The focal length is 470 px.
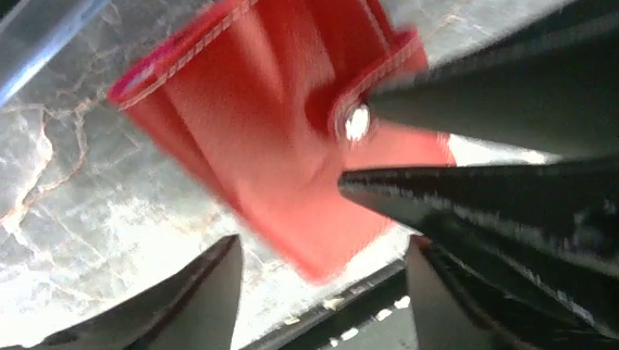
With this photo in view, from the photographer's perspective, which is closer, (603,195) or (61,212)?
(603,195)

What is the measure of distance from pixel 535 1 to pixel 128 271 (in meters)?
0.18

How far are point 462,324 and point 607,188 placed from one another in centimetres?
3.4

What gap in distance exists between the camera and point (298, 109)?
144 millimetres

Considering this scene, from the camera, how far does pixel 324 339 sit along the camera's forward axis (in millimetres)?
241

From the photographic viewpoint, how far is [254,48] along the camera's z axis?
13.2 centimetres

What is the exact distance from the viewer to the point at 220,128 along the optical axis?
139 millimetres

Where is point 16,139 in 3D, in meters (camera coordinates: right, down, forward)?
(-0.078, -0.009, 0.130)

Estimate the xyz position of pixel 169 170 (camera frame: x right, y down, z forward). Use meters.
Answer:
(-0.045, -0.001, 0.153)

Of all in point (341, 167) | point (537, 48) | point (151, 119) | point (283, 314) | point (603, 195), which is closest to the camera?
point (603, 195)

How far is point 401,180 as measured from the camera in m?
0.12

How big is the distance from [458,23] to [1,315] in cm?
18.4

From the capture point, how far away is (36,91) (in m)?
0.12

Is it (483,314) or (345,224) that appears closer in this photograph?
(483,314)

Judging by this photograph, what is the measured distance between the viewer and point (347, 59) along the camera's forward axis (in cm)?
14.3

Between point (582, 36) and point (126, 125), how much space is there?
0.12 metres

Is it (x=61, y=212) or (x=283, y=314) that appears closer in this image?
(x=61, y=212)

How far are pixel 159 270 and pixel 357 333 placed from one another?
0.392 feet

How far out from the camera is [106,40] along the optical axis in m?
0.12

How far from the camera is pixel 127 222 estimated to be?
0.514 feet

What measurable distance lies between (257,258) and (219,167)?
0.06 m

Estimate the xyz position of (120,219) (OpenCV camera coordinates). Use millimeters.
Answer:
(-61, 14, 155)

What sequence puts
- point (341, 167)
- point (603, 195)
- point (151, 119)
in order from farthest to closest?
point (341, 167) > point (151, 119) > point (603, 195)
